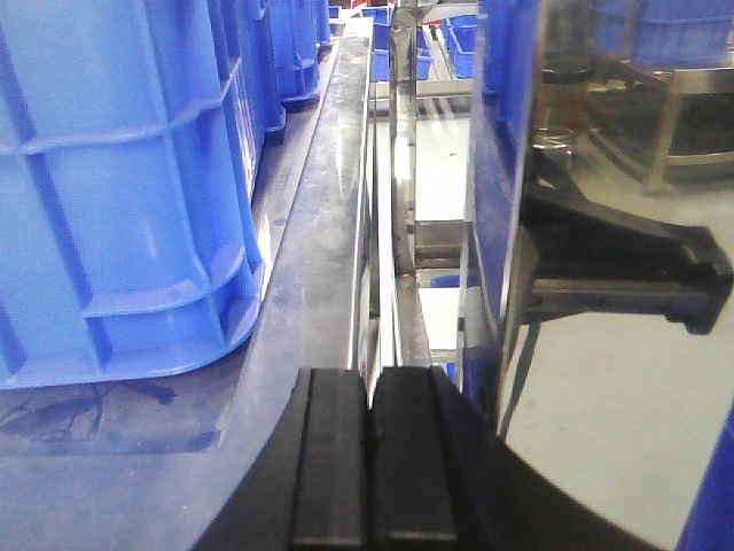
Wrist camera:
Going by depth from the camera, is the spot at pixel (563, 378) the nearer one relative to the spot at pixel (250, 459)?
Yes.
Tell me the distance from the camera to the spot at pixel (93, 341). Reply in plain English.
Measured from the camera, the spot at pixel (93, 341) is 0.211 m away.
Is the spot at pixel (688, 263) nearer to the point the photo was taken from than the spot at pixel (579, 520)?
No.
